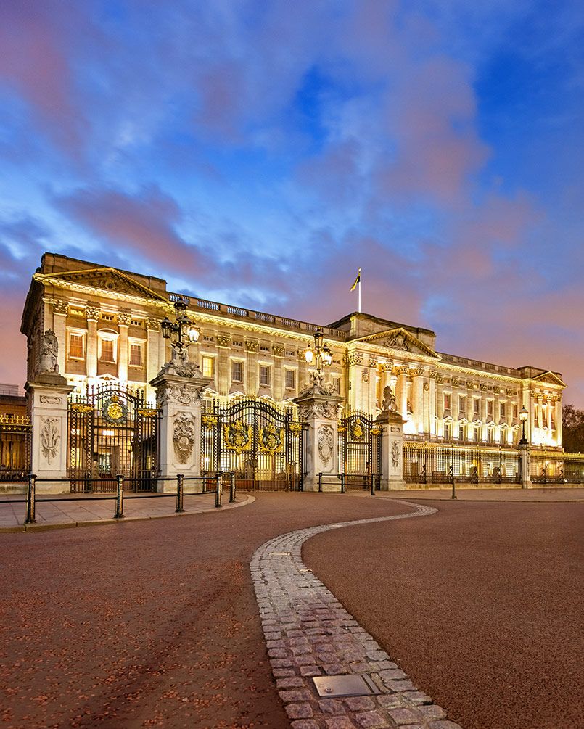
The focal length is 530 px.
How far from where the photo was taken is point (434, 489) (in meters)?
29.4

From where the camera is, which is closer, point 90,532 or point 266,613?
point 266,613

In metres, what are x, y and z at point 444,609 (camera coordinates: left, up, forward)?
(-1.38, -2.21, 4.80)

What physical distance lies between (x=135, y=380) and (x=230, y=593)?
136ft

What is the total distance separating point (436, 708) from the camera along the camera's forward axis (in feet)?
9.56

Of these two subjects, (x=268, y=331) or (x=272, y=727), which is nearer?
(x=272, y=727)

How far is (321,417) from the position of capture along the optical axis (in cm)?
2303

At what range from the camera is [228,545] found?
814cm

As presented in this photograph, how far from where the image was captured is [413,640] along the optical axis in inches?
157

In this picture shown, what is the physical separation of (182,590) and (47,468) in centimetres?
1303

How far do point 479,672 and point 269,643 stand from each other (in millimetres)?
1451

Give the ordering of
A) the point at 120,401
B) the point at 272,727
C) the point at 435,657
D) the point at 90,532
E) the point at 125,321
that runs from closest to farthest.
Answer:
the point at 272,727, the point at 435,657, the point at 90,532, the point at 120,401, the point at 125,321

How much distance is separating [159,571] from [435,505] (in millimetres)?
12630

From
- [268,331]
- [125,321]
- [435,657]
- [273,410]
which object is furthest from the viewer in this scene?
[268,331]

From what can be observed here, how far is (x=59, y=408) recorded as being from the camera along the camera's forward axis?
17078 mm

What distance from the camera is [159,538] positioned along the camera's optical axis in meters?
8.72

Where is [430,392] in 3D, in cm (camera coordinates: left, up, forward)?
(-1731, -353, 6644)

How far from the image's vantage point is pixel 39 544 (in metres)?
8.04

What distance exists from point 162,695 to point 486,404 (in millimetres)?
78659

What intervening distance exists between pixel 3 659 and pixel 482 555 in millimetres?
6124

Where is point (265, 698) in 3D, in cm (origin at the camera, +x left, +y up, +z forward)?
(15, -191, 304)

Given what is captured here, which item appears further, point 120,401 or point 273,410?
point 273,410

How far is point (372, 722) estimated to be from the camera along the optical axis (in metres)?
2.76
